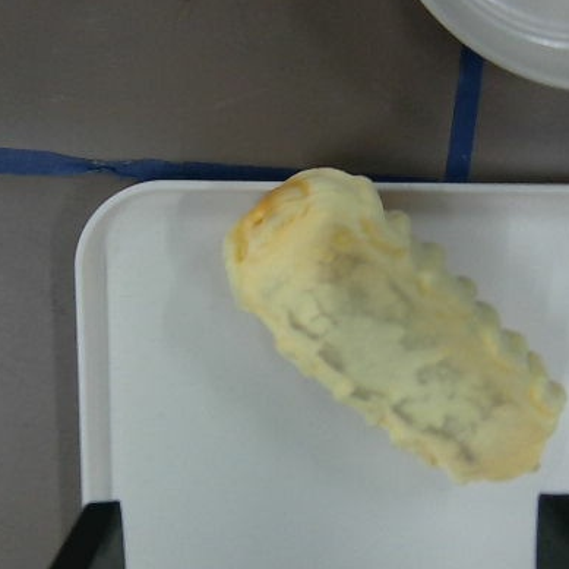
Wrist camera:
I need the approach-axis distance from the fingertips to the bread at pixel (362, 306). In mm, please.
84 mm more.
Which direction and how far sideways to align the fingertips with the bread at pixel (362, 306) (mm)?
I'd say 18 mm to the right.
